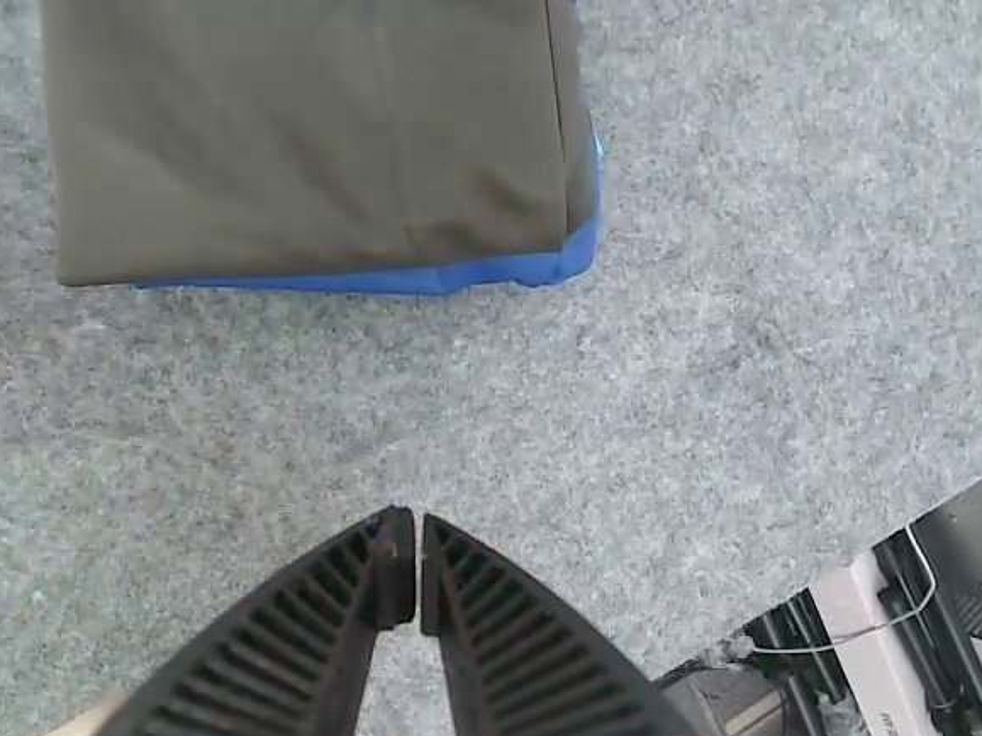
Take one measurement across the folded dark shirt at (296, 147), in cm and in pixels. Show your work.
True span: about 15.1 cm
Opposite edges: (51, 147), (599, 147)
Apparent span = 599 - 51 = 548 px
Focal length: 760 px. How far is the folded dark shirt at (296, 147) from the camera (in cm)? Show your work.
Depth = focal length * true span / apparent span = 760 * 15.1 / 548 = 20.9 cm
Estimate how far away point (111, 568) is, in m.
0.253
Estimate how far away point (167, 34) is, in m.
0.208
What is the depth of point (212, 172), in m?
0.211
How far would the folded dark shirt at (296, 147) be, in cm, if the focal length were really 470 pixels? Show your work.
Depth = focal length * true span / apparent span = 470 * 15.1 / 548 = 13.0 cm
